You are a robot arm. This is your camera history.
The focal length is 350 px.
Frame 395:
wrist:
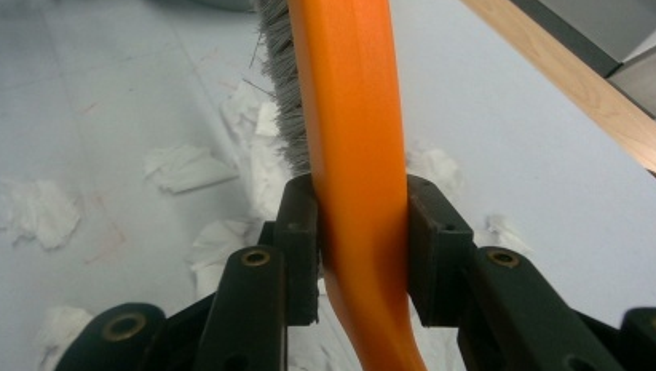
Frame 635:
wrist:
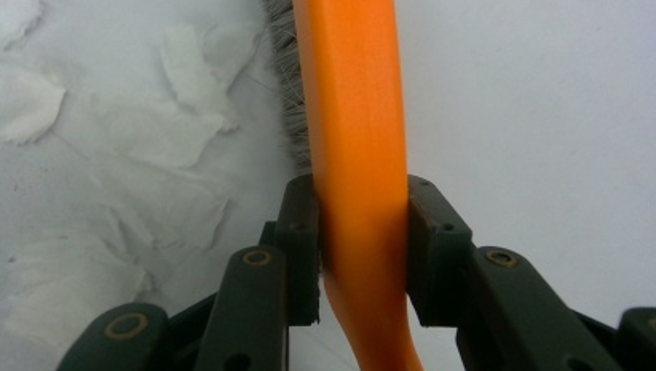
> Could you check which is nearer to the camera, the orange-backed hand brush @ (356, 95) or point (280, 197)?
orange-backed hand brush @ (356, 95)
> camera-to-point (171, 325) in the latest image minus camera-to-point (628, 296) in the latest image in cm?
-13.2
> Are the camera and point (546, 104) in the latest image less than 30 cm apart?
yes
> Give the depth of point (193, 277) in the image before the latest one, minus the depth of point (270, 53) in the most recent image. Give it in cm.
4.5
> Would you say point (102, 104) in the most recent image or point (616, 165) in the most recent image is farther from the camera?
point (616, 165) in the most recent image
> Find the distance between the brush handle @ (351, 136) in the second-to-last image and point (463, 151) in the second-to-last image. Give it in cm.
22.0
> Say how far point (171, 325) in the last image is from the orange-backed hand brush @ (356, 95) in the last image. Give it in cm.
6.1
